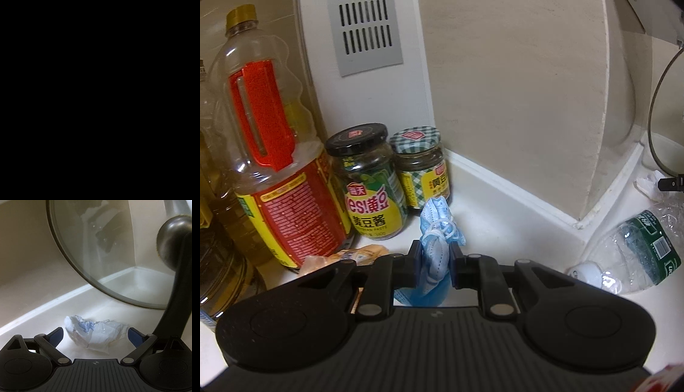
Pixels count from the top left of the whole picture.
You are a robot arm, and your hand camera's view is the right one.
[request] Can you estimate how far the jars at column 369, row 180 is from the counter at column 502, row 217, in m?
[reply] about 0.145 m
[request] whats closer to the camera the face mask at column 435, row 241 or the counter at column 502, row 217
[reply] the face mask
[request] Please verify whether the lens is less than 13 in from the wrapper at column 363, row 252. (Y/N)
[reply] Y
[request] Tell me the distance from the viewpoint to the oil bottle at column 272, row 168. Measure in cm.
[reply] about 15.3 cm
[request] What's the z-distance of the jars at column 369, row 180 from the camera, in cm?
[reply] about 21.4 cm
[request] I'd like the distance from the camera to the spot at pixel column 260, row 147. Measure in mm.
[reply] about 145 mm
